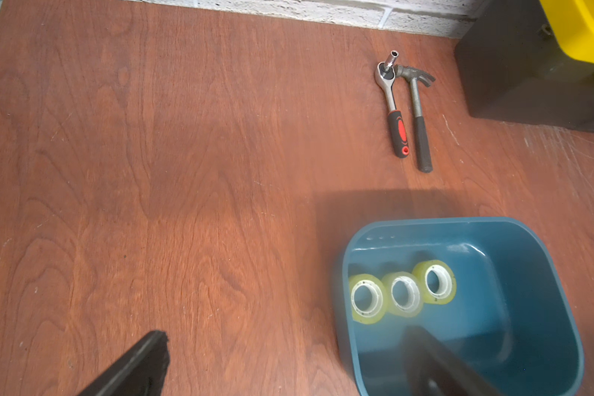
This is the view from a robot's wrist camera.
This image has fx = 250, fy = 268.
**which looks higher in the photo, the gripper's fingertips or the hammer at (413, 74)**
The hammer at (413, 74).

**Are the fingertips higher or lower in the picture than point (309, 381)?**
Higher.

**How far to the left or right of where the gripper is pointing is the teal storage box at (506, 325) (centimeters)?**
right: 26.6

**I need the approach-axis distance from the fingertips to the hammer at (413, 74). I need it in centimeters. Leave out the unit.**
37.2

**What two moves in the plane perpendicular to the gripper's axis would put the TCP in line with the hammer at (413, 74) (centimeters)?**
right: 19.9, up: 6.4

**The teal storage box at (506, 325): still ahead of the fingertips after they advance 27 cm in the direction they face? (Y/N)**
N.

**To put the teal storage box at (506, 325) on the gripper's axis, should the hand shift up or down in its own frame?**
down

